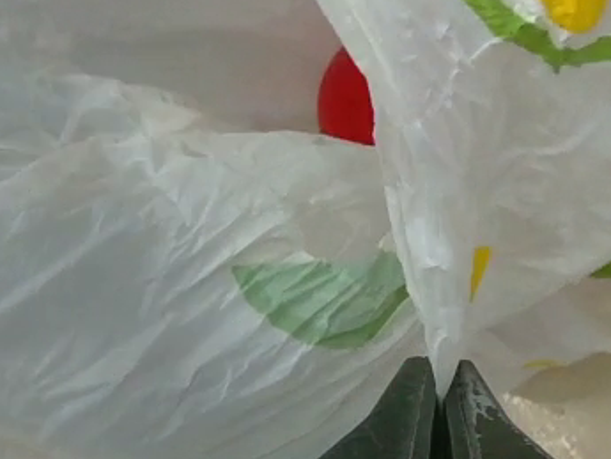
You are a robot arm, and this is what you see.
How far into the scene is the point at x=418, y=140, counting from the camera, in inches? 5.0 inches
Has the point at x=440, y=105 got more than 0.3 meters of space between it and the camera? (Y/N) N
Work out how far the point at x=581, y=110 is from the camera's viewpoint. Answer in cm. 13.6 centimeters
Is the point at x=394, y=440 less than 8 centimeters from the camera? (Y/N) N
